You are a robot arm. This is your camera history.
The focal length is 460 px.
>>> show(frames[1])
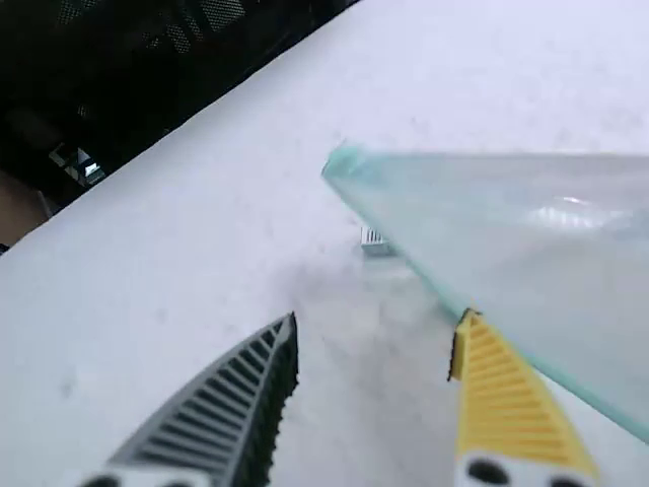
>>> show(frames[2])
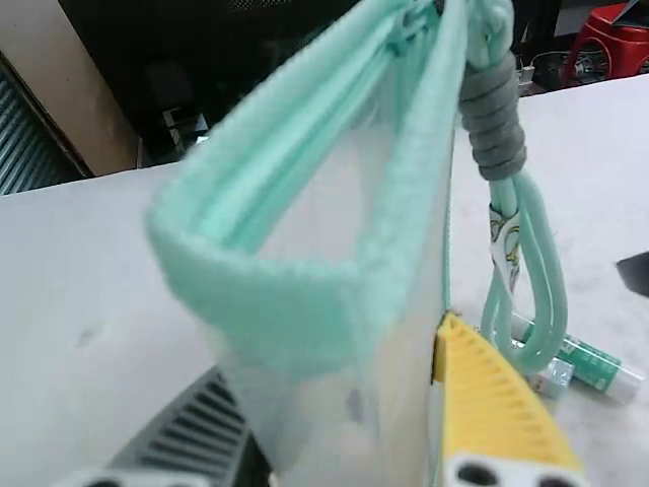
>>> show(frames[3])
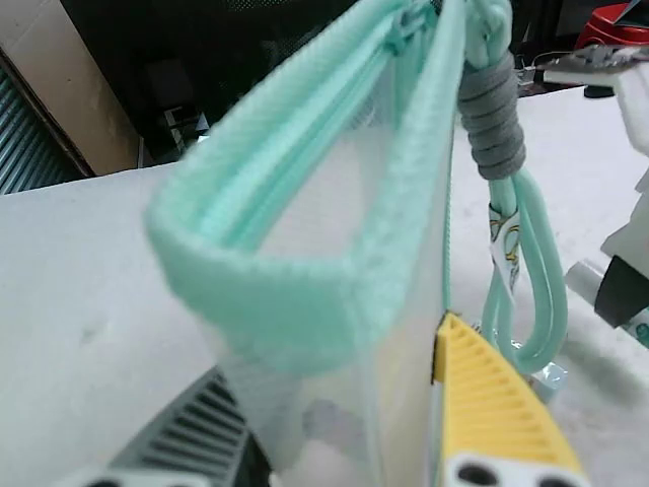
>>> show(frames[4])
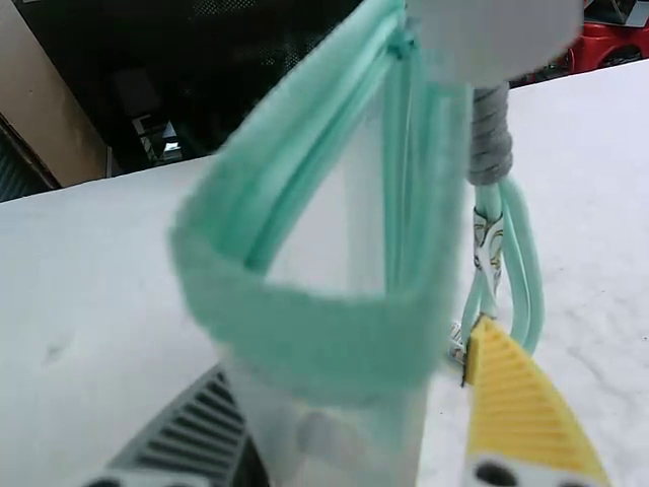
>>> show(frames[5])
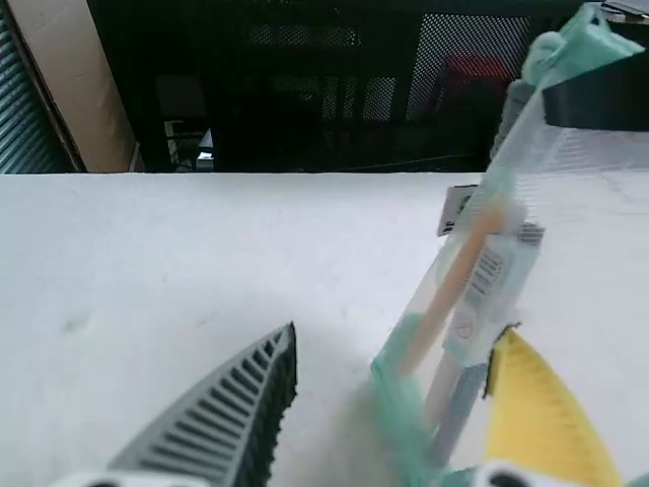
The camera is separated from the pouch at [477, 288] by 7.0 inches.
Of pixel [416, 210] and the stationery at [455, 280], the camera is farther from pixel [416, 210].
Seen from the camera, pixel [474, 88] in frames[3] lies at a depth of 5.8 inches.
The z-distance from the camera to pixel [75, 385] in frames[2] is 11.1 inches.
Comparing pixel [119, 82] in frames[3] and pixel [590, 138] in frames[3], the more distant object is pixel [119, 82] in frames[3].
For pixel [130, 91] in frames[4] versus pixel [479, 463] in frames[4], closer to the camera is pixel [479, 463] in frames[4].
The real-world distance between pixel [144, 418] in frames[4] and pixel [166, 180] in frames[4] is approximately 9.6 inches.
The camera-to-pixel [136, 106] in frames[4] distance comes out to 54.6 inches.
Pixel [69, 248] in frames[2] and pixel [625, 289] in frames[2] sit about 16.2 inches from each other.
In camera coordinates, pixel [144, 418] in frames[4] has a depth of 10.3 inches.
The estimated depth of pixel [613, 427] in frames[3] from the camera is 9.0 inches.
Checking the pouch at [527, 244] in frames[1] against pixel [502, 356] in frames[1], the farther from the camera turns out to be the pouch at [527, 244] in frames[1].
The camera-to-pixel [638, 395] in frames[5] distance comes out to 11.5 inches.
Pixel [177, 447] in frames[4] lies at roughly 3.4 inches from the camera.
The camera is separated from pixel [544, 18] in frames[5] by 20.0 inches.
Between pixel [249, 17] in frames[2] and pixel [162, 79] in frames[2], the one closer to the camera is pixel [249, 17] in frames[2].
